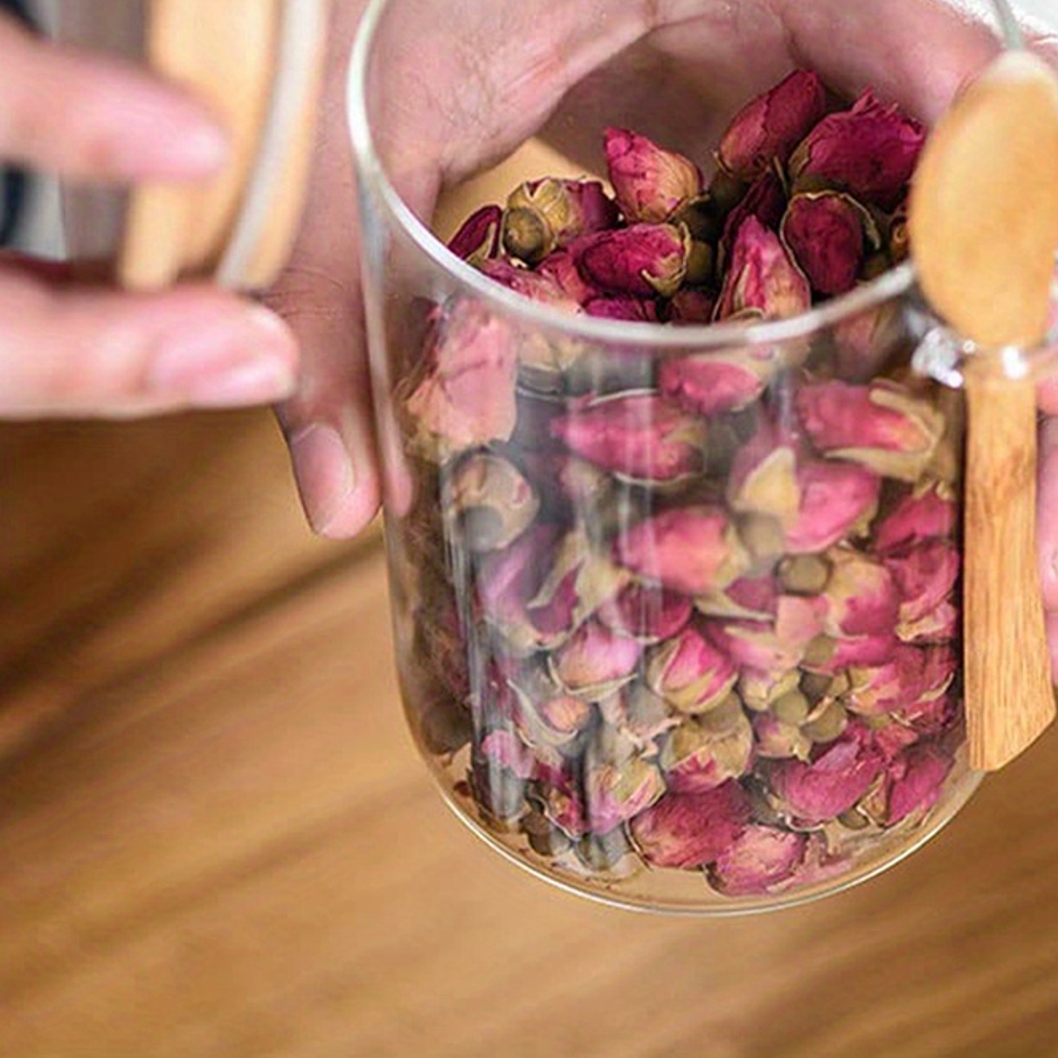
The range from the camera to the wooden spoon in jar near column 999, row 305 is 52.0 cm.
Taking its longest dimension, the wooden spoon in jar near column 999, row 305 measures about 10.0 cm.
